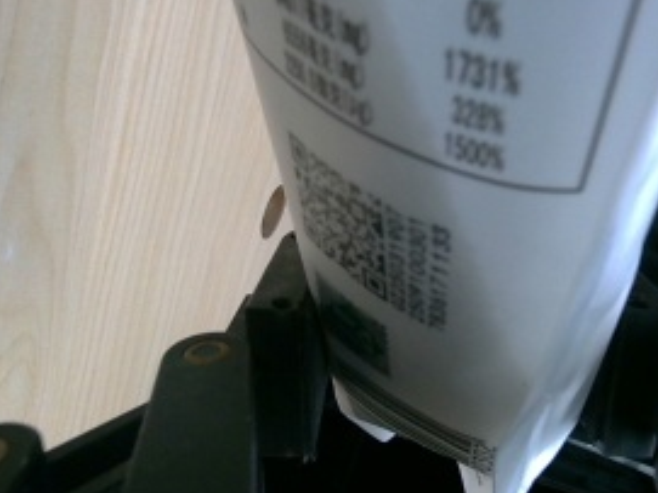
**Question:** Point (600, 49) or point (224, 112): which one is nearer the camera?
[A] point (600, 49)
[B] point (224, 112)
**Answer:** A

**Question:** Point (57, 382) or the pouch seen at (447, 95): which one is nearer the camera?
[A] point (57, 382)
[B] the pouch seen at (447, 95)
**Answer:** B

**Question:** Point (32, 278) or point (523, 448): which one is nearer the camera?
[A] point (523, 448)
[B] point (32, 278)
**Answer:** A

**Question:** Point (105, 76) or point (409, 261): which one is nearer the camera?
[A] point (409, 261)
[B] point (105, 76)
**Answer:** A

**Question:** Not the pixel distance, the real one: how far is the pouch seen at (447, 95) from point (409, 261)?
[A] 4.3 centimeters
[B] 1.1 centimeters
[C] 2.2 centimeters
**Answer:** C

